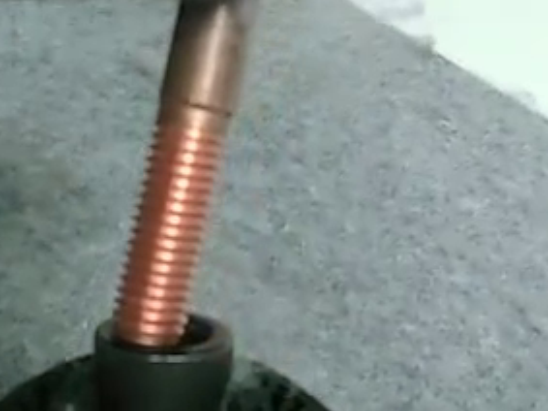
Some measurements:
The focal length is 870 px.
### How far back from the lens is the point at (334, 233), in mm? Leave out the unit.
342

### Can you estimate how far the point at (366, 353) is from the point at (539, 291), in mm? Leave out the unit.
94

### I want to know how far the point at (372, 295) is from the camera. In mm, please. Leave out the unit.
320

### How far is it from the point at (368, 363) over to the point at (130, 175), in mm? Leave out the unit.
115

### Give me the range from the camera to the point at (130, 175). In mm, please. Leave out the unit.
333

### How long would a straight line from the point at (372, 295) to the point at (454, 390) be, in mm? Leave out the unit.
45

